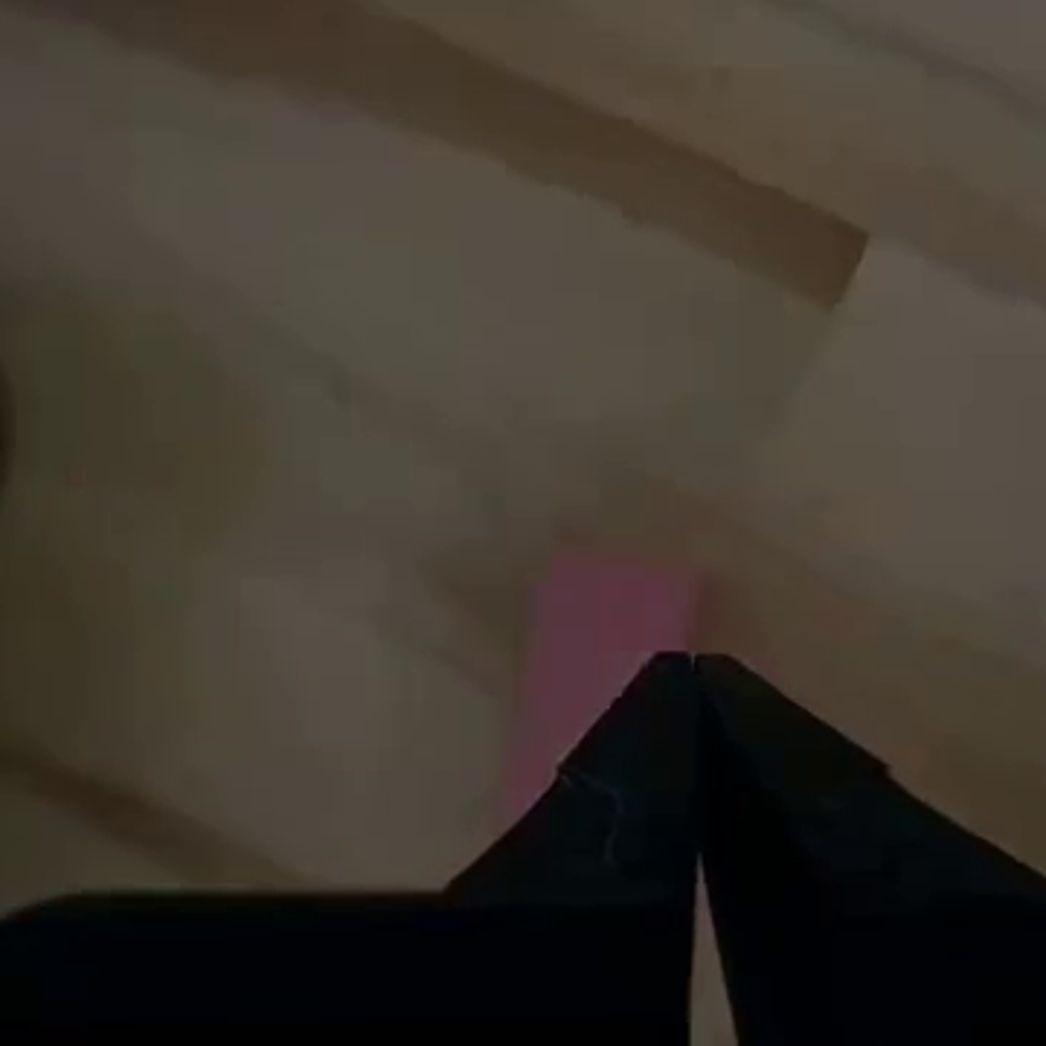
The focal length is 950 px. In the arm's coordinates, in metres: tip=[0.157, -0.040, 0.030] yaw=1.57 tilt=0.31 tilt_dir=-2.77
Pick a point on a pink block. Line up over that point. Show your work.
Pink block: at (614, 605)
Going straight down, the gripper lands at: (702, 624)
Offset right in the image ≈ -0.014 m
Offset up in the image ≈ 0.002 m
Image right, in the arm's axes = (cos(yaw), sin(yaw)) = (cos(1.57), sin(1.57)) = (0.001, 1.000)
Image up, in the arm's axes = (-sin(yaw), cos(yaw)) = (-1.000, 0.001)
Move = offset right × image right + offset up × image up = -0.014 × (0.001, 1.000) + 0.002 × (-1.000, 0.001) = (-0.002, -0.014) m
Goal = tip + move = (0.157, -0.040) + (-0.002, -0.014) = (0.155, -0.054) m
Distance to move = √((-0.002)² + (-0.014)²) = 0.014 m
Lined up before moving (within 0.02 m)? 0.014 < 0.02, so yes
